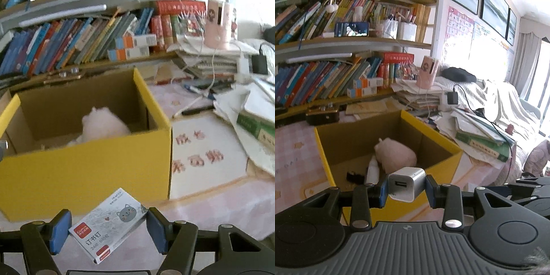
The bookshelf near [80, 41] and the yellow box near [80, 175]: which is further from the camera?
The bookshelf.

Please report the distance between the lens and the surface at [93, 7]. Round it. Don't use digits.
Sixty-four centimetres.

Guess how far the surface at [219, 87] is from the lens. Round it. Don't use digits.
Fifty-five centimetres.

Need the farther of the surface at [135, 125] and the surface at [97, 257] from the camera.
The surface at [135, 125].

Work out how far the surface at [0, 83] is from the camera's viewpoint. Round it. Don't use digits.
Sixty-seven centimetres.

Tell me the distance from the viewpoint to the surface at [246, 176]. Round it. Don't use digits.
Thirty centimetres.

